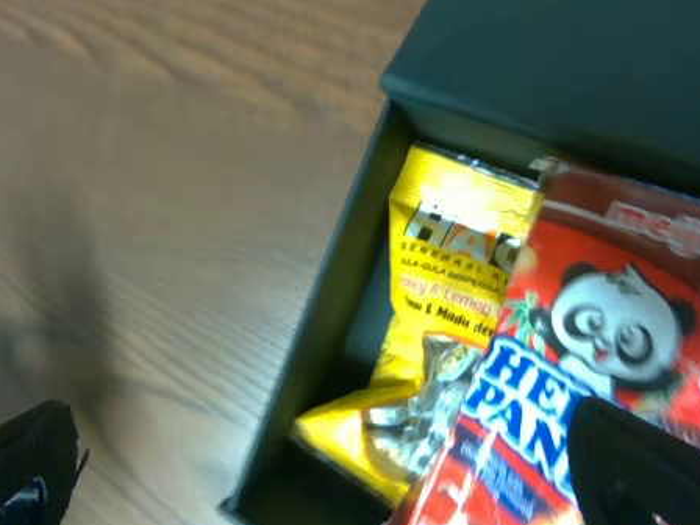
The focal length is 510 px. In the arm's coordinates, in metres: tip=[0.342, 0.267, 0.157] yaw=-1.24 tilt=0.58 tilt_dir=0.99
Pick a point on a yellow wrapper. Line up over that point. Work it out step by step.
Yellow wrapper: at (464, 208)
Going straight down, the gripper lands at: (430, 343)
Gap right in the picture ~ 0.013 m
Gap up in the picture ~ 0.057 m
Picture right, in the arm's axes = (cos(yaw), sin(yaw)) = (cos(-1.24), sin(-1.24)) = (0.325, -0.946)
Picture up, in the arm's axes = (-sin(yaw), cos(yaw)) = (0.946, 0.325)
Move = gap right * picture right + gap up * picture up = 0.013 * (0.325, -0.946) + 0.057 * (0.946, 0.325) = (0.058, 0.006) m
New position = tip + move = (0.342, 0.267) + (0.058, 0.006) = (0.400, 0.273) m
Length of the move = sqrt(0.058**2 + 0.006**2) = 0.058 m
Lined up before moving (within 0.02 m)? 0.058 >= 0.02, so no
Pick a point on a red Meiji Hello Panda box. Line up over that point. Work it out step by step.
Red Meiji Hello Panda box: at (658, 272)
Going straight down, the gripper lands at: (430, 343)
Gap right in the picture ~ 0.070 m
Gap up in the picture ~ 0.031 m
Picture right, in the arm's axes = (cos(yaw), sin(yaw)) = (cos(-1.24), sin(-1.24)) = (0.325, -0.946)
Picture up, in the arm's axes = (-sin(yaw), cos(yaw)) = (0.946, 0.325)
Move = gap right * picture right + gap up * picture up = 0.070 * (0.325, -0.946) + 0.031 * (0.946, 0.325) = (0.052, -0.056) m
New position = tip + move = (0.342, 0.267) + (0.052, -0.056) = (0.394, 0.211) m
Length of the move = sqrt(0.052**2 + (-0.056)**2) = 0.076 m
Lined up before moving (within 0.02 m)? 0.076 >= 0.02, so no
